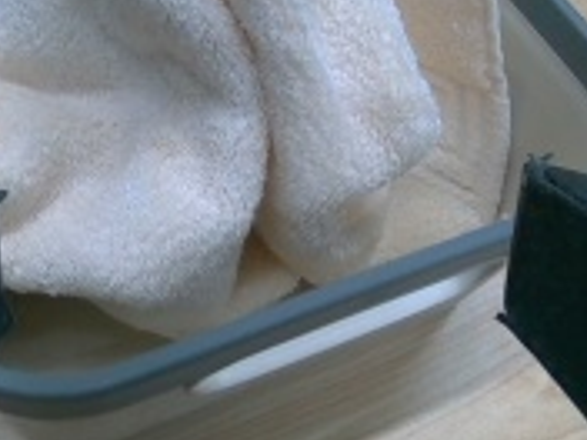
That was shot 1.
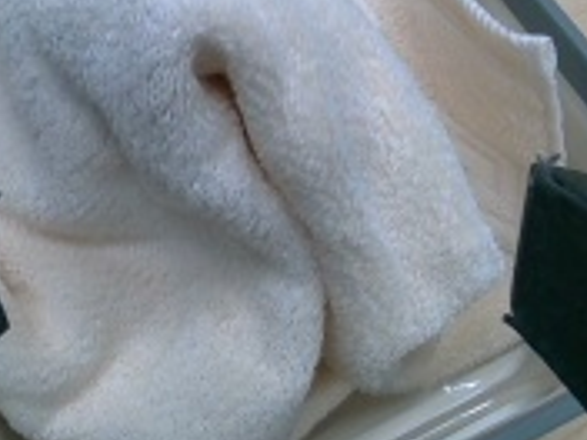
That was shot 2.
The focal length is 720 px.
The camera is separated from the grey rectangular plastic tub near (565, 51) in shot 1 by 0.219 meters.
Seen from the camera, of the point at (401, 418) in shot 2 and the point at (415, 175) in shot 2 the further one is the point at (401, 418) in shot 2.
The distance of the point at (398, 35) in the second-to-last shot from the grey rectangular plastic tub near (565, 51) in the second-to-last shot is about 0.063 meters.
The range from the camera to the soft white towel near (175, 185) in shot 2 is 0.147 meters.
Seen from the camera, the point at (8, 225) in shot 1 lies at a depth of 0.172 meters.
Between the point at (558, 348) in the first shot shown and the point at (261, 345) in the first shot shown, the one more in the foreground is the point at (558, 348) in the first shot shown.
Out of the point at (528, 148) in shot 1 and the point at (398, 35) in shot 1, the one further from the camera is the point at (528, 148) in shot 1.
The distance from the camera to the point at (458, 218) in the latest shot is 0.179 meters.
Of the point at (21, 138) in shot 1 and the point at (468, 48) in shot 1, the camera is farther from the point at (468, 48) in shot 1.
